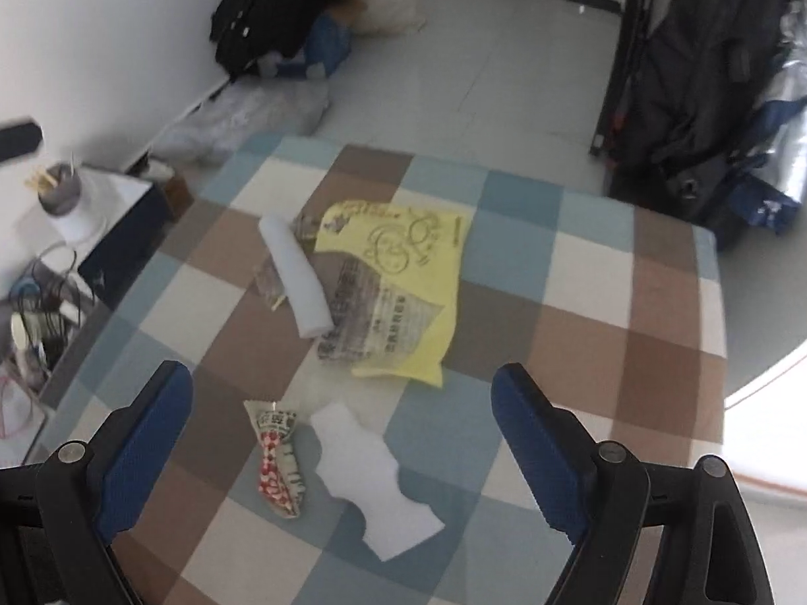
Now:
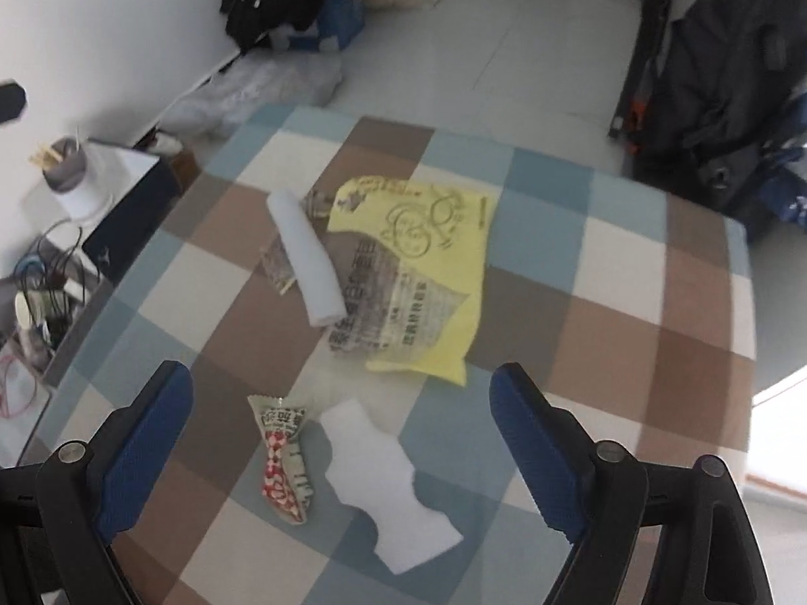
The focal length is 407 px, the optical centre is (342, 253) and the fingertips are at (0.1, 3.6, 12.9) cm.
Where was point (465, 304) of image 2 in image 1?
[441, 314]
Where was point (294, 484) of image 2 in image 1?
[287, 481]
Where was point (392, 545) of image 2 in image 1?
[379, 534]
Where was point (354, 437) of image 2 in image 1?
[342, 436]
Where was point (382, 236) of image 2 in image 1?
[364, 255]
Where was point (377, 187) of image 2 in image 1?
[360, 210]
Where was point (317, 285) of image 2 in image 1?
[306, 301]
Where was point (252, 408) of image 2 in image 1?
[248, 412]
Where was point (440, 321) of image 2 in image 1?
[418, 330]
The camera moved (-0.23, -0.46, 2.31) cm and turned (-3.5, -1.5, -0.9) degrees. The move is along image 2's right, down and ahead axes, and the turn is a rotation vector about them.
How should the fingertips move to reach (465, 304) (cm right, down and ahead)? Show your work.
Same point in image 1: (441, 314)
Lens distortion: too large to triangulate
Depth by eye ≈ 21.6 cm
Right of the camera ≈ 6.8 cm
Down from the camera ≈ 2.8 cm
From the fingertips = (right, down, depth) - fingertips = (6.8, 2.8, 21.6) - (0.1, 3.6, 12.9) = (6.7, -0.8, 8.7) cm
Between the fingers? no
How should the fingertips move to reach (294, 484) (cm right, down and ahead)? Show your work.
Same point in image 1: (287, 481)
Lens distortion: large, but it has little effect on this depth
Without the rotation = (287, 481) rotated by (3.5, 1.5, 0.9) degrees = (296, 448)
Shift in y = 448 - 484 = -36 px
Pixels from centre = 448 - 253 = 195 px
Depth = (focal length * move down - pixels from centre * move ahead) / shift = (407 * (-0.46) - 195 * 2.31) / (-36) = (-187.22 - 450.45) / (-36) = -637.67 / (-36) = 17.7 cm
Right of the camera ≈ -2.4 cm
Down from the camera ≈ 11.4 cm
From the fingertips = (right, down, depth) - fingertips = (-2.4, 11.4, 17.7) - (0.1, 3.6, 12.9) = (-2.5, 7.8, 4.8) cm
Between the fingers? no
